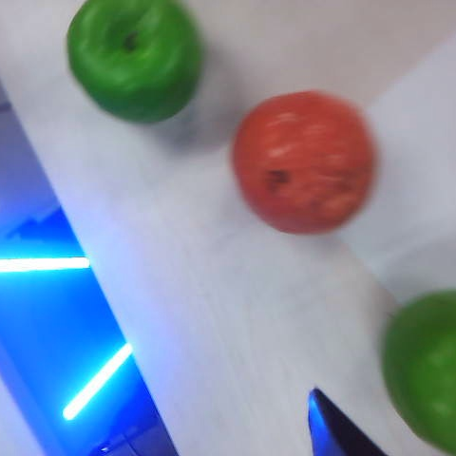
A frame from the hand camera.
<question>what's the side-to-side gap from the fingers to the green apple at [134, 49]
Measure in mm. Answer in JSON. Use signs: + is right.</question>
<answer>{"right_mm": -20}</answer>
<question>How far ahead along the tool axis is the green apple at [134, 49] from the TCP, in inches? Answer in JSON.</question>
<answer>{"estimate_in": 7.5}</answer>
